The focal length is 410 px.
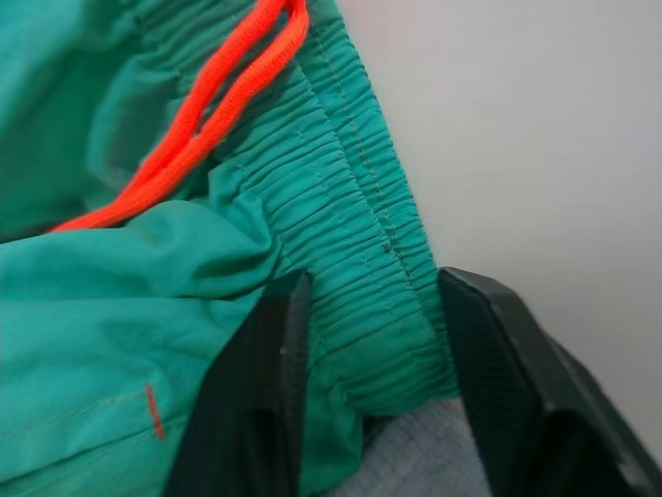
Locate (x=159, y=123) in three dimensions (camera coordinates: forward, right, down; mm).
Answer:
(104, -44, -32)

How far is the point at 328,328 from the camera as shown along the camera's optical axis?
0.100 metres

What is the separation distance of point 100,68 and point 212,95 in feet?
0.096

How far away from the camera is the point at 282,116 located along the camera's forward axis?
3.74 inches

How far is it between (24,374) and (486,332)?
96mm

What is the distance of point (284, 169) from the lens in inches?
3.83

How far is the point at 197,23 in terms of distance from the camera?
0.090 meters

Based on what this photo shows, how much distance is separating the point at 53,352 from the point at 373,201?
8.0 centimetres

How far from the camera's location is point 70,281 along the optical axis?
0.096 m

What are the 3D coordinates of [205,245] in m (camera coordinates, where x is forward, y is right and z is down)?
(0.097, -0.030, 0.000)

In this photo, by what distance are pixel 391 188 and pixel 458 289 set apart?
0.029 metres

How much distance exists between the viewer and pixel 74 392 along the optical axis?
85 millimetres

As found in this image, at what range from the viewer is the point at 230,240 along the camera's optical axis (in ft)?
0.323

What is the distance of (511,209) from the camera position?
102 mm

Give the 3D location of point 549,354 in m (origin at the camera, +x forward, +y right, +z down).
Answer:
(0.066, 0.036, 0.018)

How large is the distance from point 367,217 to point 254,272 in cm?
3.1

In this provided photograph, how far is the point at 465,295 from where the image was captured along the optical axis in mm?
83
